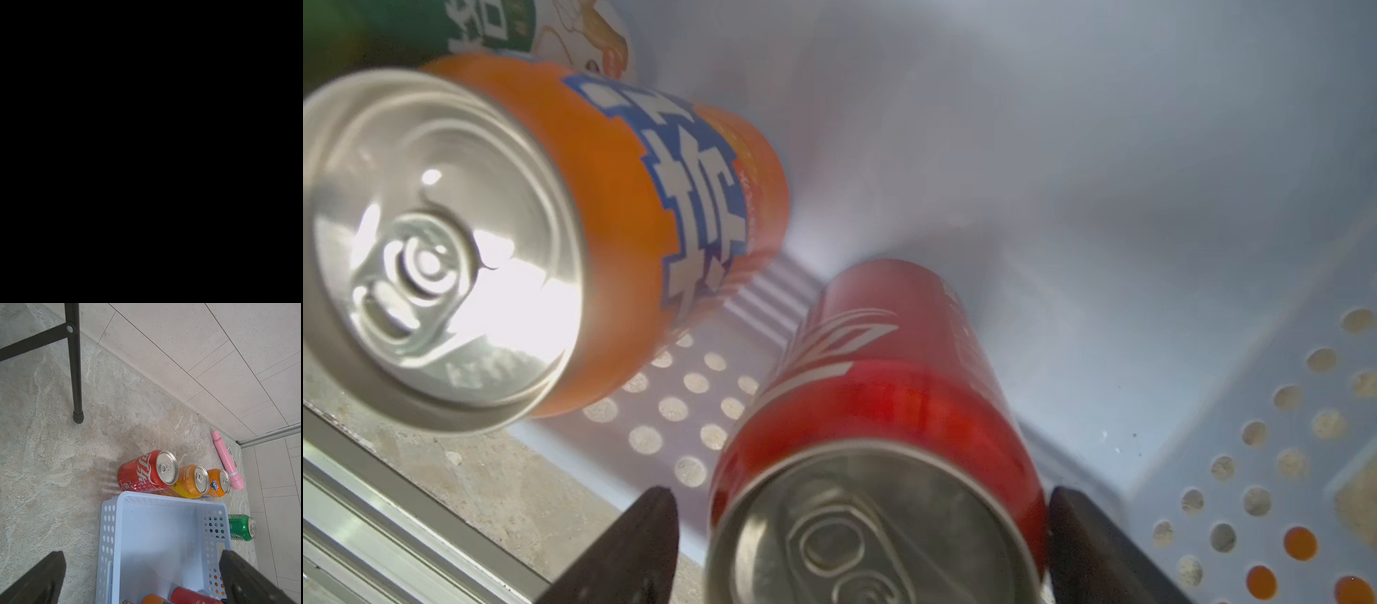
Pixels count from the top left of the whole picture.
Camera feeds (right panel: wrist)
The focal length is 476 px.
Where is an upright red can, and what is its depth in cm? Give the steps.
Pixel: (886, 398)
Edge pixels: (725, 447), (1025, 447)
Size in pixels = 1025 - 725 = 300 px
Actual size ≈ 5.4 cm
Depth = focal length * actual size / size in pixels = 476 * 5.4 / 300 = 8.6 cm
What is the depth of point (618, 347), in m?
0.084
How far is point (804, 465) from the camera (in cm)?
7.6
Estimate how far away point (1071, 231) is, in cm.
17.4
